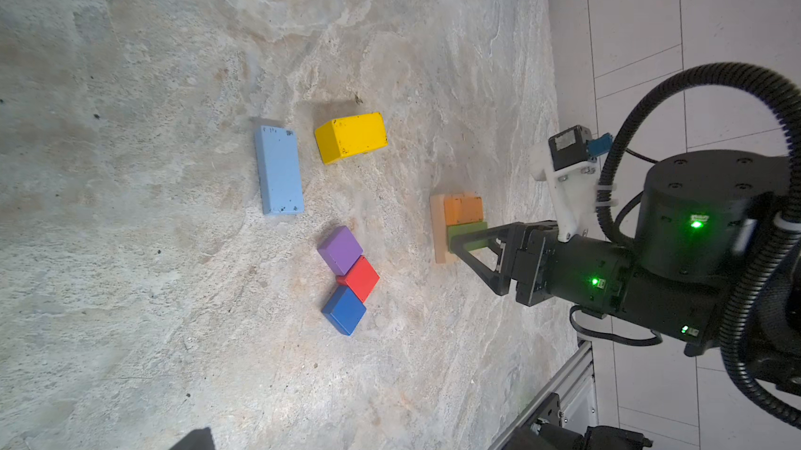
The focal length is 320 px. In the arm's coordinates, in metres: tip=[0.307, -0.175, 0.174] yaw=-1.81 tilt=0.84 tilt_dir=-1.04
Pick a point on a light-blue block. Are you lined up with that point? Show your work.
Light-blue block: at (275, 140)
Going straight down, the gripper lands at: (210, 357)
Error right in the image ≈ 0.035 m
Error up in the image ≈ 0.148 m
Image right, in the arm's axes = (cos(yaw), sin(yaw)) = (cos(-1.81), sin(-1.81)) = (-0.237, -0.972)
Image up, in the arm's axes = (-sin(yaw), cos(yaw)) = (0.972, -0.237)
Move = error right × image right + error up × image up = 0.035 × (-0.237, -0.972) + 0.148 × (0.972, -0.237) = (0.136, -0.069) m
Target = tip + move = (0.307, -0.175) + (0.136, -0.069) = (0.443, -0.244) m
Distance to move = √(0.136² + (-0.069)²) = 0.153 m
Lined up (within 0.02 m)? 0.153 ≥ 0.02, so no
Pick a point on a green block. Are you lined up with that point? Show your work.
Green block: at (454, 230)
Going straight down, the gripper lands at: (210, 357)
Error right in the image ≈ 0.251 m
Error up in the image ≈ 0.107 m
Image right, in the arm's axes = (cos(yaw), sin(yaw)) = (cos(-1.81), sin(-1.81)) = (-0.237, -0.972)
Image up, in the arm's axes = (-sin(yaw), cos(yaw)) = (0.972, -0.237)
Move = error right × image right + error up × image up = 0.251 × (-0.237, -0.972) + 0.107 × (0.972, -0.237) = (0.045, -0.269) m
Target = tip + move = (0.307, -0.175) + (0.045, -0.269) = (0.352, -0.444) m
Distance to move = √(0.045² + (-0.269)²) = 0.273 m
Lined up (within 0.02 m)? 0.273 ≥ 0.02, so no
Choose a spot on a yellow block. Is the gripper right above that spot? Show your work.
Yellow block: at (356, 134)
Going straight down, the gripper lands at: (210, 357)
Error right in the image ≈ 0.100 m
Error up in the image ≈ 0.168 m
Image right, in the arm's axes = (cos(yaw), sin(yaw)) = (cos(-1.81), sin(-1.81)) = (-0.237, -0.972)
Image up, in the arm's axes = (-sin(yaw), cos(yaw)) = (0.972, -0.237)
Move = error right × image right + error up × image up = 0.100 × (-0.237, -0.972) + 0.168 × (0.972, -0.237) = (0.140, -0.137) m
Target = tip + move = (0.307, -0.175) + (0.140, -0.137) = (0.447, -0.312) m
Distance to move = √(0.140² + (-0.137)²) = 0.196 m
Lined up (within 0.02 m)? 0.196 ≥ 0.02, so no
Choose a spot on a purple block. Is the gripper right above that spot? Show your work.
Purple block: at (341, 252)
Going straight down, the gripper lands at: (210, 357)
Error right in the image ≈ 0.098 m
Error up in the image ≈ 0.074 m
Image right, in the arm's axes = (cos(yaw), sin(yaw)) = (cos(-1.81), sin(-1.81)) = (-0.237, -0.972)
Image up, in the arm's axes = (-sin(yaw), cos(yaw)) = (0.972, -0.237)
Move = error right × image right + error up × image up = 0.098 × (-0.237, -0.972) + 0.074 × (0.972, -0.237) = (0.049, -0.113) m
Target = tip + move = (0.307, -0.175) + (0.049, -0.113) = (0.356, -0.288) m
Distance to move = √(0.049² + (-0.113)²) = 0.123 m
Lined up (within 0.02 m)? 0.123 ≥ 0.02, so no
